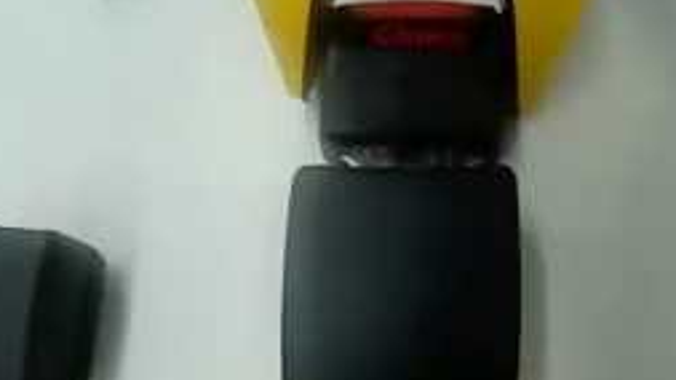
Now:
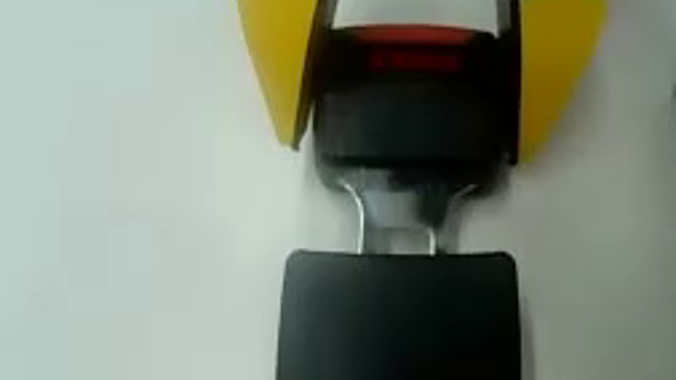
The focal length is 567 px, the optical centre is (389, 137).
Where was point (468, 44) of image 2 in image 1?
moved
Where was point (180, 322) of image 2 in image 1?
out of view
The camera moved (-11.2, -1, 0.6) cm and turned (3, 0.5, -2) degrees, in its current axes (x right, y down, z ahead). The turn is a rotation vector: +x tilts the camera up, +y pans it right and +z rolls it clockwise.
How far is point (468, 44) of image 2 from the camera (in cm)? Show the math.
Match in image 1: it moved, so can't triangulate
Depth ≈ 14.6 cm
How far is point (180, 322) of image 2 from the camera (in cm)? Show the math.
Match in image 1: out of view, so can't triangulate
Depth ≈ 13.7 cm
